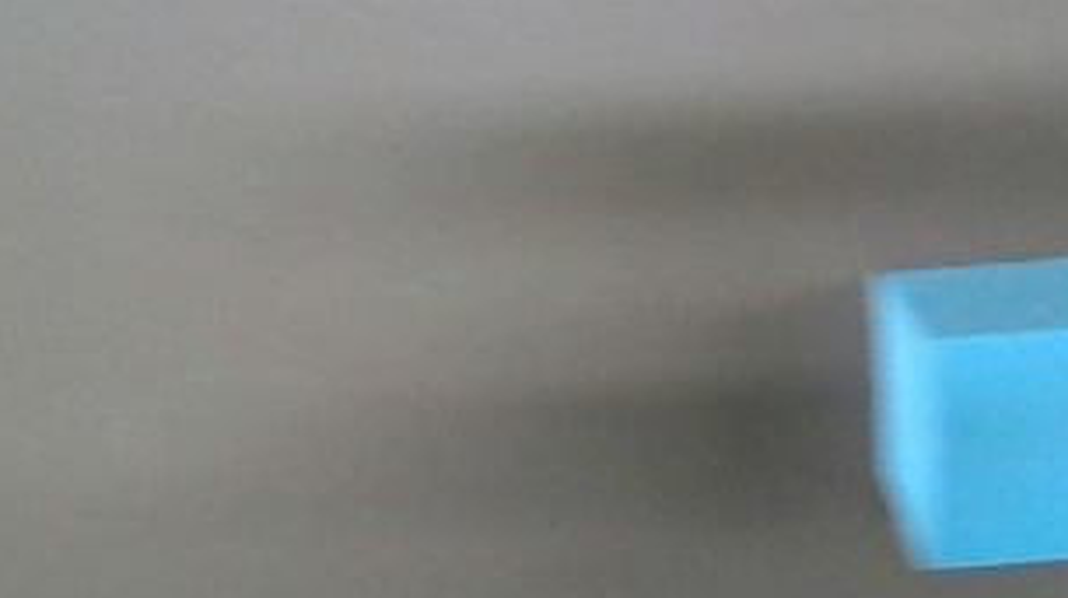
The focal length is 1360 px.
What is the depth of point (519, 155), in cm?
37.6
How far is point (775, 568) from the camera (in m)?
0.409
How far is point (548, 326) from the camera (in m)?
0.390
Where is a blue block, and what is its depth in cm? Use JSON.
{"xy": [1024, 379], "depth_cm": 32.7}
